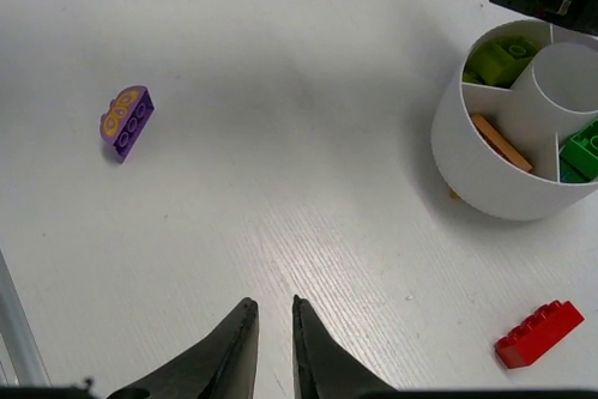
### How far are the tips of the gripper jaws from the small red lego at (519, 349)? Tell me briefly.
About 11.1 inches.

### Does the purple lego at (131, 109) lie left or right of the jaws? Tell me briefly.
Confirmed: left.

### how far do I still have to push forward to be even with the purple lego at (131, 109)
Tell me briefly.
About 10.6 inches.

